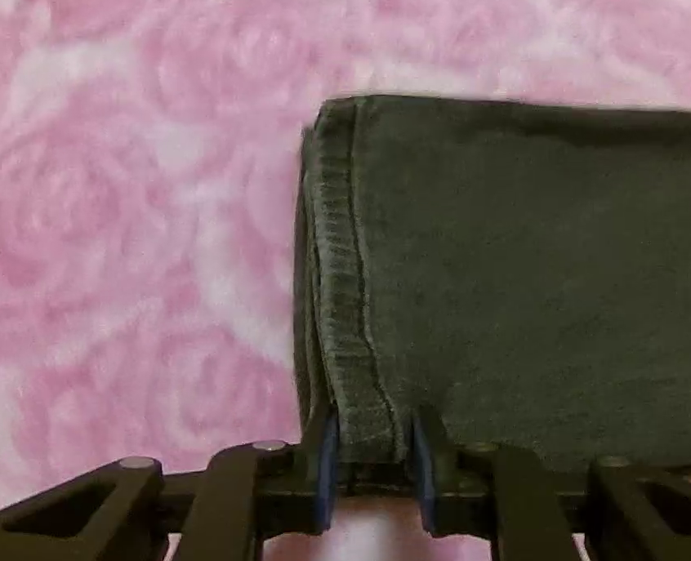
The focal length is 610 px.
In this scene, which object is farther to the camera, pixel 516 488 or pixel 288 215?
pixel 288 215

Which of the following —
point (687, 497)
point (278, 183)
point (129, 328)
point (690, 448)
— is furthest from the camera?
point (278, 183)

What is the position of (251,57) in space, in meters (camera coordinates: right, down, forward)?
(-0.048, -0.112, 0.294)

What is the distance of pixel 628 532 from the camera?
7.4cm

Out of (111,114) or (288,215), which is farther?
(111,114)

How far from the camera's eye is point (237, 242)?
0.229m

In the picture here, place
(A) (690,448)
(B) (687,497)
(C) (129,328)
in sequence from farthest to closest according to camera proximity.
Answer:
(C) (129,328) → (A) (690,448) → (B) (687,497)

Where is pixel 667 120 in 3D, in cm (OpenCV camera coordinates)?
(14.0, -7.0, 23.6)

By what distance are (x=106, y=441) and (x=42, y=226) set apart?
103mm

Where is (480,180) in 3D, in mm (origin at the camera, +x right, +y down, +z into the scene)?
(49, -36, 218)

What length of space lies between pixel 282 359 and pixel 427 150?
0.303 ft

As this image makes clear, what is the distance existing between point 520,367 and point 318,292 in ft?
0.223

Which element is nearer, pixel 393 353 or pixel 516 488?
pixel 516 488

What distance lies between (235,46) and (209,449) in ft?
0.687

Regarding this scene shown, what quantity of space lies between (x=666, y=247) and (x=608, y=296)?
35 millimetres

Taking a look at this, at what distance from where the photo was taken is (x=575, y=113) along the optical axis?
0.772ft

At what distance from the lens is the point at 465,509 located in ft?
0.324

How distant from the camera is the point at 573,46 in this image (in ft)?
0.989

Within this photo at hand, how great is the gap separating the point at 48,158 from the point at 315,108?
0.416 ft

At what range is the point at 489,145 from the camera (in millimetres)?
225

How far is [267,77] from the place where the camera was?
0.932 ft

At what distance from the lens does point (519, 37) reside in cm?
30.4

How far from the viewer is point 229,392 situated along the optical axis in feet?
0.642
